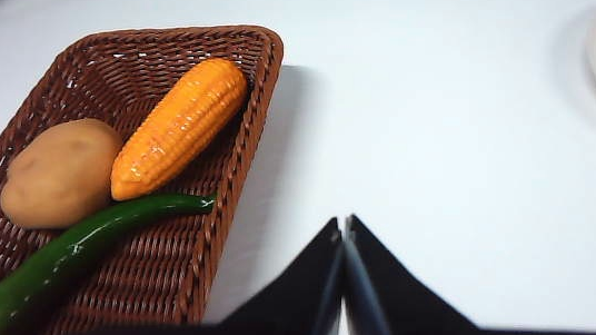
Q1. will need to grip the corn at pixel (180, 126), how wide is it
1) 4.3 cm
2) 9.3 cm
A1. 1

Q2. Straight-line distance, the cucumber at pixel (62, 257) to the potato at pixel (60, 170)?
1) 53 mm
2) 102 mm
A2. 1

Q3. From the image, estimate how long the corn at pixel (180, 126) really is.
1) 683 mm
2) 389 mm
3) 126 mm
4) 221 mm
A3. 3

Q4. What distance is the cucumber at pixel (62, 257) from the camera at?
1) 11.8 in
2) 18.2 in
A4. 1

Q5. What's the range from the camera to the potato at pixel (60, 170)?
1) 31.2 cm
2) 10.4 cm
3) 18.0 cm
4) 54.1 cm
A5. 1

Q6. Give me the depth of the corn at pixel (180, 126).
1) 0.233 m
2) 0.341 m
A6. 2

